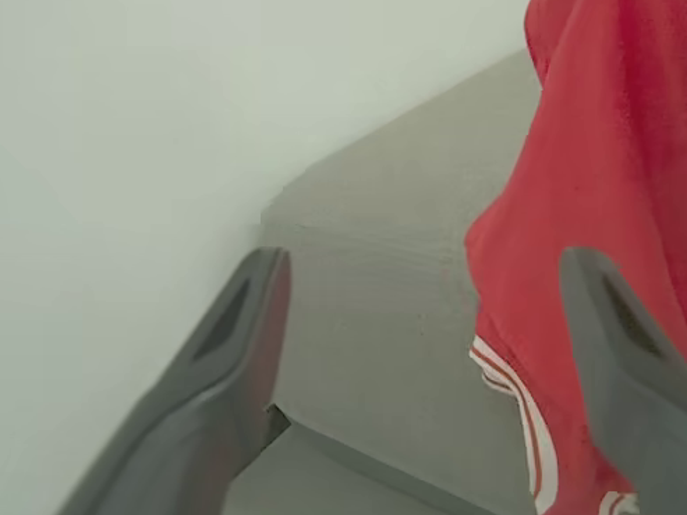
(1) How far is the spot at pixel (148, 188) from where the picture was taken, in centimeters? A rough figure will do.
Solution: The distance from the camera to the spot at pixel (148, 188) is 63 cm.
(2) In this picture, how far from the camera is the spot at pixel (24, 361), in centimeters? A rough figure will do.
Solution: The spot at pixel (24, 361) is at a depth of 59 cm.
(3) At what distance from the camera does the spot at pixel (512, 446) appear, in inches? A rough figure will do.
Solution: The distance between the lens and the spot at pixel (512, 446) is 21 in.
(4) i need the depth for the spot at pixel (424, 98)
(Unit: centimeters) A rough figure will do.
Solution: In camera coordinates, the spot at pixel (424, 98) has a depth of 88 cm.
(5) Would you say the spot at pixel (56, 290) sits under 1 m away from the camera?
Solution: Yes.
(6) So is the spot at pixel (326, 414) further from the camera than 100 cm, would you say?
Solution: No.
